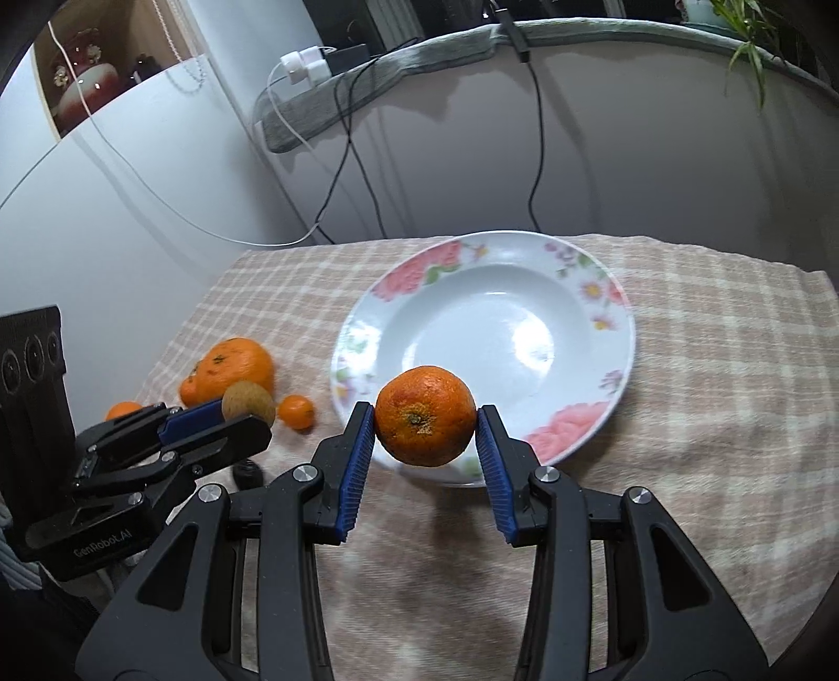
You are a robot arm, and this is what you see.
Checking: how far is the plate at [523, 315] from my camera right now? The scene depth at the plate at [523, 315] is 8.1in.
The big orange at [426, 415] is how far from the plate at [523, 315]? From the plate at [523, 315] to the big orange at [426, 415] it is 4.9in.
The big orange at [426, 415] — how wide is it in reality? A grasp on the big orange at [426, 415] requires a jaw opening of about 1.5in.
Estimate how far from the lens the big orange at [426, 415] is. In this image, the depth of the big orange at [426, 415] is roughly 4.2in.
